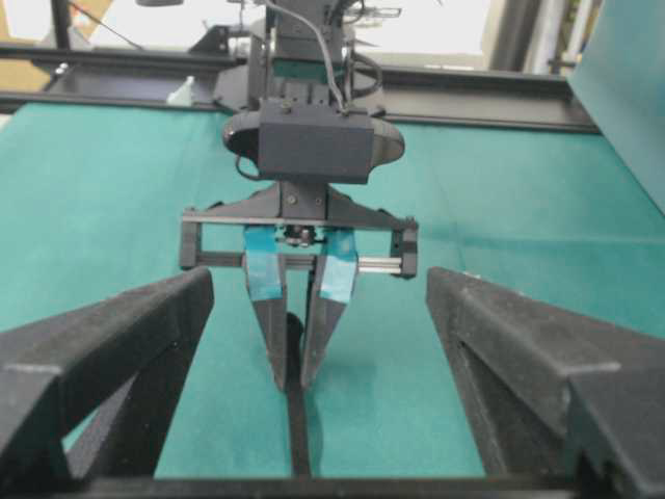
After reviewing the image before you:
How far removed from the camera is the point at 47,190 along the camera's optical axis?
0.617 meters

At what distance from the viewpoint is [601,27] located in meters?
0.871

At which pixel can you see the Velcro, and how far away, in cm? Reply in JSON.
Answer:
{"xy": [299, 431], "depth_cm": 40.2}

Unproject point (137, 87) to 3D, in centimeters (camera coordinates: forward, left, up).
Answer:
(84.0, 23.8, 21.2)

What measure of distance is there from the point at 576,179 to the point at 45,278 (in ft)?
1.734

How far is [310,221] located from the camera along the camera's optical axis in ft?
1.285

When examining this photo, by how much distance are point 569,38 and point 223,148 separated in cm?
242.4

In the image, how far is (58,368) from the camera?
0.087m

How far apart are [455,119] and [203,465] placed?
0.555 meters

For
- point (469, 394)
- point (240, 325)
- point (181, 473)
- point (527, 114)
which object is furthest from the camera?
point (527, 114)

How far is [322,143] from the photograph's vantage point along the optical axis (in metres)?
0.325

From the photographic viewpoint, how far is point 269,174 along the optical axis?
330mm

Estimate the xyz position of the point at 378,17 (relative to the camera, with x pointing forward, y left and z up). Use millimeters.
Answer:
(1317, -97, 471)

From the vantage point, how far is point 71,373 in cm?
8.6

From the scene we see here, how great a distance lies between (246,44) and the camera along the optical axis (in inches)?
36.89

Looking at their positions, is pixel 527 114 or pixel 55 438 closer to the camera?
pixel 55 438

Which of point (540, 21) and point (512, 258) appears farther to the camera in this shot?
point (540, 21)

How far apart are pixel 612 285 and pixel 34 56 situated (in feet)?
2.525

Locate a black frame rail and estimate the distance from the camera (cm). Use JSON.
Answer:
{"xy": [469, 98], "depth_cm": 88.9}
